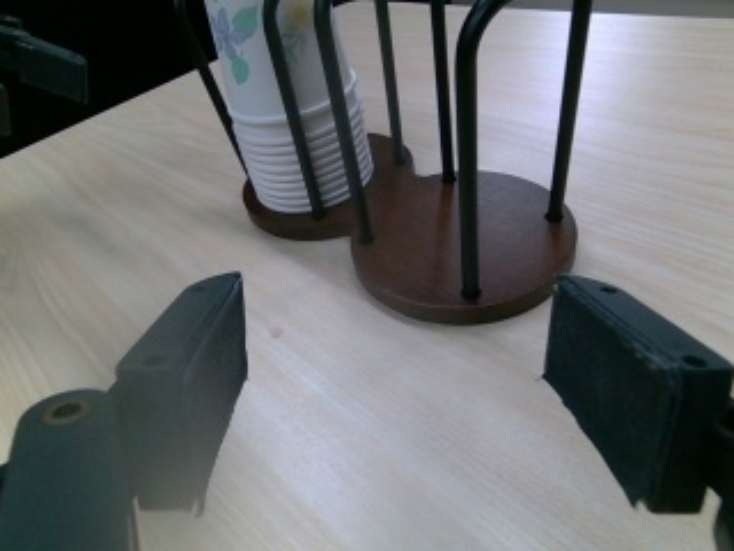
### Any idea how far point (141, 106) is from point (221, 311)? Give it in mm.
I get 492 millimetres.

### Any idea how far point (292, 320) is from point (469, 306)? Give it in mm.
I get 81 millimetres.

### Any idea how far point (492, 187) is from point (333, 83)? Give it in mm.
I get 109 millimetres.

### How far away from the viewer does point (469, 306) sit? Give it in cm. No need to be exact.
21 centimetres from the camera.

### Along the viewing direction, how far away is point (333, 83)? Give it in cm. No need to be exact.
Point (333, 83) sits about 20 centimetres away.

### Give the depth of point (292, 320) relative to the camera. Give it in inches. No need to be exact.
9 inches.

